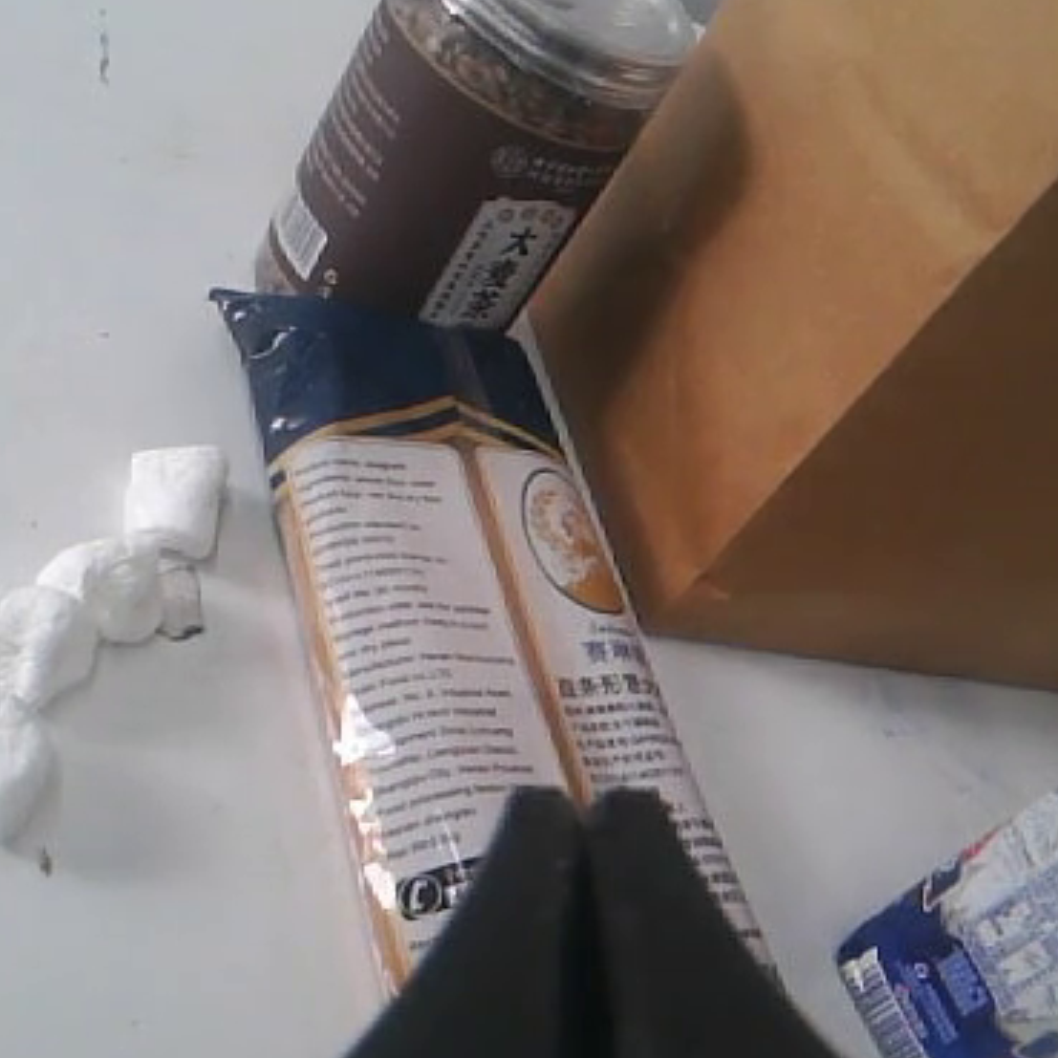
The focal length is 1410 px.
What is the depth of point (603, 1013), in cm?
8.9
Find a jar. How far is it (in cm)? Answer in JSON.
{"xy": [520, 50], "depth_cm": 33.0}
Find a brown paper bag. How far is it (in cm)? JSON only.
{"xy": [1022, 285], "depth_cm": 29.6}
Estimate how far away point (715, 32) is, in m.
0.394
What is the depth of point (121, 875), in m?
0.265
